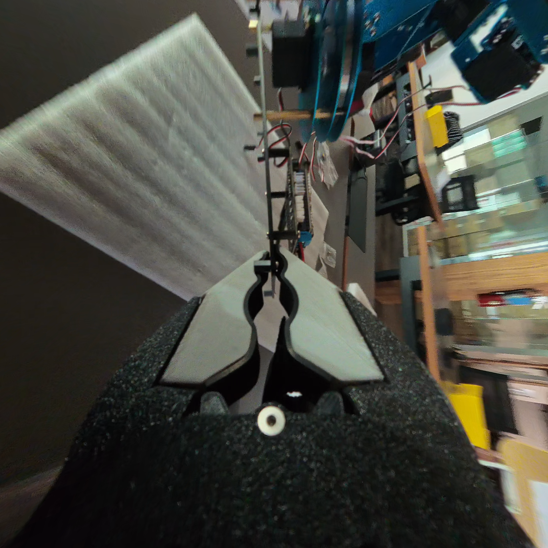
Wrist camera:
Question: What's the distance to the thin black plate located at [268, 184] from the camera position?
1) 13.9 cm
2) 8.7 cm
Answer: 1

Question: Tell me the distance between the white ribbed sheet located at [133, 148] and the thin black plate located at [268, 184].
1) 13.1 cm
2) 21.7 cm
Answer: 1

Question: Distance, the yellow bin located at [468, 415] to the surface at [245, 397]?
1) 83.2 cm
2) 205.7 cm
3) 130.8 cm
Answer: 3

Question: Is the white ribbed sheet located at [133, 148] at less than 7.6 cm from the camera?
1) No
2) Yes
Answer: 1

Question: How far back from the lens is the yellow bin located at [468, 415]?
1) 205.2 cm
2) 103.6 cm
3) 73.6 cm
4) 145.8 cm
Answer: 2

